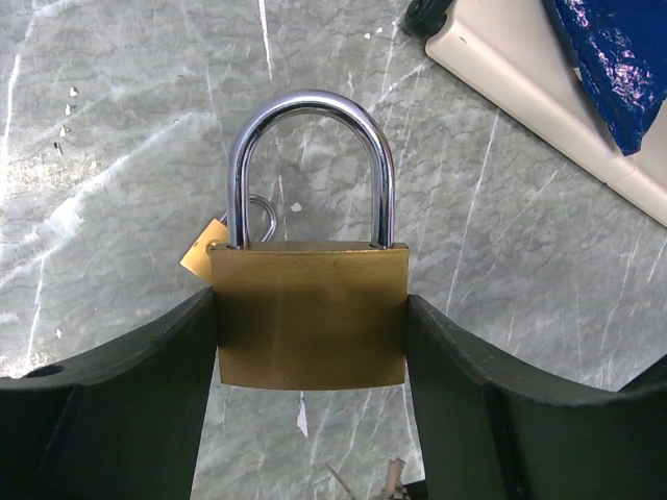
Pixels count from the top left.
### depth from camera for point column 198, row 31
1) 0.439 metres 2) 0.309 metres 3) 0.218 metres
3) 0.218 metres

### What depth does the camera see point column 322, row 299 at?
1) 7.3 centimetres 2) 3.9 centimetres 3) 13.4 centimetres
3) 13.4 centimetres

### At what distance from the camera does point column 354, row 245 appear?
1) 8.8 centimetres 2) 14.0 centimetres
2) 14.0 centimetres

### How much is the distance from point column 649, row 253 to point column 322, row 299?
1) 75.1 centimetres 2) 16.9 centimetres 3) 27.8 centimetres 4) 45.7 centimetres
4) 45.7 centimetres

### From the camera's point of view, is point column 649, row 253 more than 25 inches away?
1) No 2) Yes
1) No

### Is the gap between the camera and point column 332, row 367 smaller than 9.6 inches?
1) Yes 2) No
1) Yes

